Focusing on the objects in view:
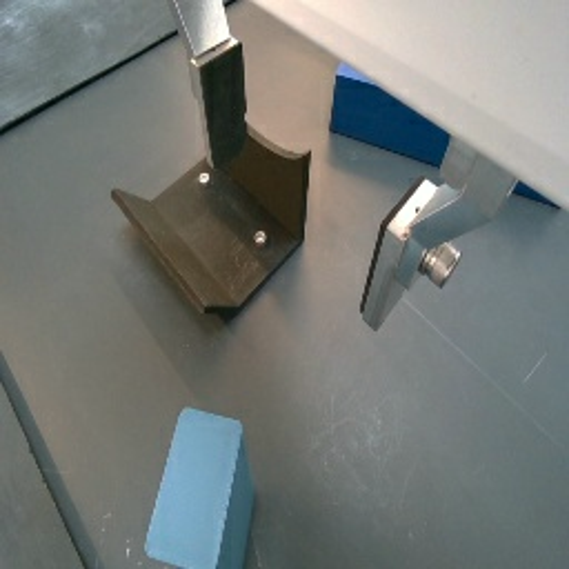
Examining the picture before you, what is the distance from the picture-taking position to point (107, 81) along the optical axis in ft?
1.34

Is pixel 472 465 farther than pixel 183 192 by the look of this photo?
No

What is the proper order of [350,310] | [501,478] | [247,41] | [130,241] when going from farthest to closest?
[247,41], [130,241], [350,310], [501,478]

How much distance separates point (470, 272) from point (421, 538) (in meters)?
0.17

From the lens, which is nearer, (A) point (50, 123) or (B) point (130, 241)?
(B) point (130, 241)

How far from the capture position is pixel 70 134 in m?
0.37

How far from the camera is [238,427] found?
13.7cm

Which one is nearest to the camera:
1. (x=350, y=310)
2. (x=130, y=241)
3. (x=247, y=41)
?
(x=350, y=310)

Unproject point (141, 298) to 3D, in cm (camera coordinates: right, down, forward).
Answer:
(-11.1, 0.9, 28.1)

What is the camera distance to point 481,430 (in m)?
0.24

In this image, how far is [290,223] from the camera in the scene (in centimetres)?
29.7

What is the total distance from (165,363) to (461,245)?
0.855 feet

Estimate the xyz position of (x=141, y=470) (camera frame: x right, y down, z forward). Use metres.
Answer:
(-0.089, 0.091, 0.225)

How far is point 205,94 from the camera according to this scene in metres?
0.14

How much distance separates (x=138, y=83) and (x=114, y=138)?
76mm

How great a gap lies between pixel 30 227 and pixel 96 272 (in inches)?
3.20

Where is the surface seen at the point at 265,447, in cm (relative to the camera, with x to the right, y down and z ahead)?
(-0.8, 8.2, 23.1)

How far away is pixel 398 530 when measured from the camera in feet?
0.69

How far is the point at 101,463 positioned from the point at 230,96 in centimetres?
19.4

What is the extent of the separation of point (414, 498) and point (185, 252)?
0.21 meters

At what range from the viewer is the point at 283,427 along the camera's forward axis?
237 mm

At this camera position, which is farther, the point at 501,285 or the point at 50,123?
the point at 50,123

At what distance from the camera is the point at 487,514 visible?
0.21 meters
